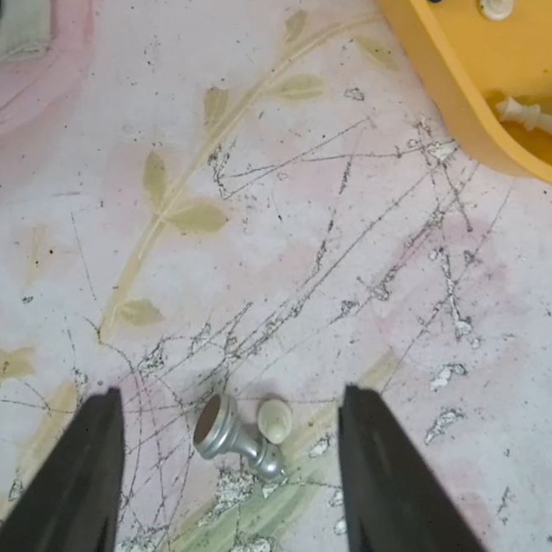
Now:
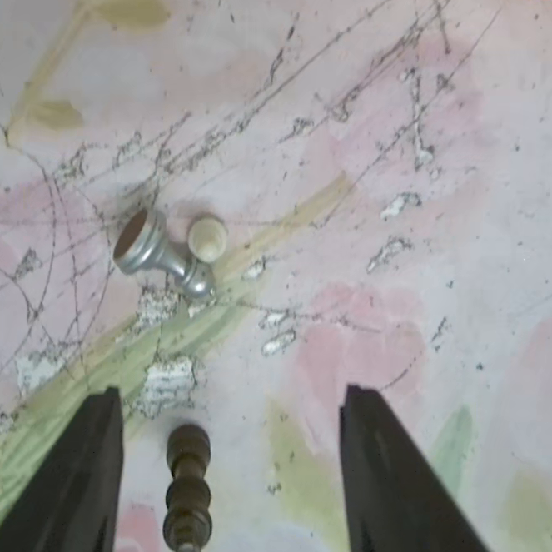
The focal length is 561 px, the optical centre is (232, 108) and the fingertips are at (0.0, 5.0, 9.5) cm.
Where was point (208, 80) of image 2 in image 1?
[264, 272]
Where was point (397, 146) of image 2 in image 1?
[437, 319]
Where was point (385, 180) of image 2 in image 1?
[430, 352]
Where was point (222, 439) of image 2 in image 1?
out of view
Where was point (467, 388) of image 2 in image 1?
out of view
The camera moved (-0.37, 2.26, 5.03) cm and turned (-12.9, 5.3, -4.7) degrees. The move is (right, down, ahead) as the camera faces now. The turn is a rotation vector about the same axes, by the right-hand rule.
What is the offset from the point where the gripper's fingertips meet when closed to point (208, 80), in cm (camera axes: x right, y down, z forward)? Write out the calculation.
Match in image 1: (264, 272)
Lens distortion: small, but non-square pixels can throw off triangulation
Depth: about 22.8 cm
Right of the camera = (x - centre x) * depth / focal length = (208 - 232) * 22.8 / 561 = -1.0 cm
Down from the camera = (y - centre y) * depth / focal length = (80 - 108) * 22.8 / 561 = -1.1 cm
From the fingertips = (right, down, depth) - fingertips = (-1.0, -1.1, 22.8) - (0.0, 5.0, 9.5) = (-1.0, -6.1, 13.3) cm
If I closed now, would that point be between the fingertips? no
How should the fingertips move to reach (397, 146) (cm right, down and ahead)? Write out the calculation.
Match in image 1: (437, 319)
Lens distortion: small, but non-square pixels can throw off triangulation
Depth: about 23.4 cm
Right of the camera = (x - centre x) * depth / focal length = (397 - 232) * 23.4 / 561 = 6.9 cm
Down from the camera = (y - centre y) * depth / focal length = (146 - 108) * 23.4 / 561 = 1.6 cm
From the fingertips = (right, down, depth) - fingertips = (6.9, 1.6, 23.4) - (0.0, 5.0, 9.5) = (6.9, -3.4, 13.9) cm
If I closed now, would that point be between the fingertips? no
